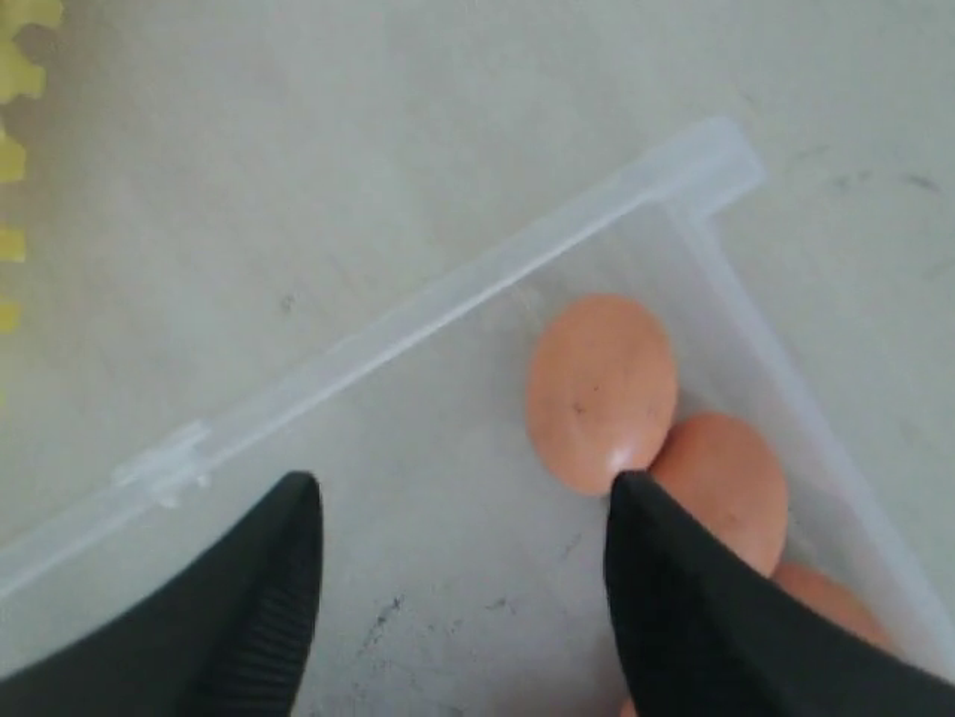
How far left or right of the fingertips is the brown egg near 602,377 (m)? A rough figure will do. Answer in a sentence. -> Measured left/right from the fingertips, the brown egg near 602,377 sits 0.03 m to the right.
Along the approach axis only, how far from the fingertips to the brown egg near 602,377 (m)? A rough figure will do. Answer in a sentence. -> Along the tool axis, the brown egg near 602,377 sits beyond the tool tip by 0.08 m.
